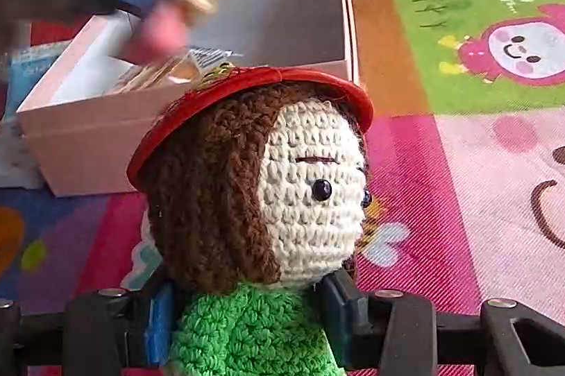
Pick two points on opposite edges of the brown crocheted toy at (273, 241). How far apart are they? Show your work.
Physical span ≈ 4.5 cm
Edges: (152, 235), (354, 245)
Apparent span = √((354 − 152)² + (245 − 235)²) = 202 px
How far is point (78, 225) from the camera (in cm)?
29.5
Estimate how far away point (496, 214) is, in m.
0.232
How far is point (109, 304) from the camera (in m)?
0.091
